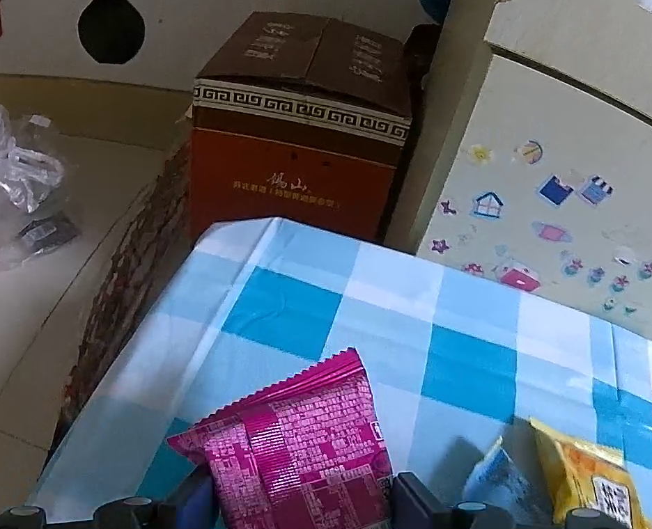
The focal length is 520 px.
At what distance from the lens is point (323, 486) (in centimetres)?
13.6

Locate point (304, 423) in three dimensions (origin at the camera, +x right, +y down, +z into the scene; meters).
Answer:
(-0.006, 0.046, 0.145)

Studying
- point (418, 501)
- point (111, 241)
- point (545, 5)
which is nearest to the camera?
point (418, 501)

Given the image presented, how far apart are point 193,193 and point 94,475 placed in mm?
386

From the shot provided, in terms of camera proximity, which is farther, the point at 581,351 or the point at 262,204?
the point at 262,204

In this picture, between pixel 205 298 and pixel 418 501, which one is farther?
pixel 205 298

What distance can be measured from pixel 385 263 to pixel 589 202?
13.2 cm

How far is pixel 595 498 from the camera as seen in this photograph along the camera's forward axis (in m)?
0.198

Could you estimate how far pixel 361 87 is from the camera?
48.0 cm

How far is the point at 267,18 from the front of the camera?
2.025 feet

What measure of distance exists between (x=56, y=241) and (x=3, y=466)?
1.107ft

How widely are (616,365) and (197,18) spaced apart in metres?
0.722

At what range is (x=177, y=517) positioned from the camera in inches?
3.86

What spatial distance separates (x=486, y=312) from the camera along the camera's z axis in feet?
1.006

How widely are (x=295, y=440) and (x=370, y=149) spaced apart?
1.255 ft

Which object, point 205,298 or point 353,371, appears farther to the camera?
point 205,298

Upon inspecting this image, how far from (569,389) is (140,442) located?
0.776 feet

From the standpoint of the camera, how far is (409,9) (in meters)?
0.660

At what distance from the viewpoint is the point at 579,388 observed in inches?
10.92

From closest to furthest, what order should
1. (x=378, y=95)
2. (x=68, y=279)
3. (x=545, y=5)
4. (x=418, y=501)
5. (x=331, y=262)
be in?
(x=418, y=501) → (x=545, y=5) → (x=331, y=262) → (x=378, y=95) → (x=68, y=279)

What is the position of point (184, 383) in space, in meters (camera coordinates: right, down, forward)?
(-0.068, 0.055, 0.235)

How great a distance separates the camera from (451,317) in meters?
0.298

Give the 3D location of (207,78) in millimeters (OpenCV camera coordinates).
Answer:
(-108, -178, 457)
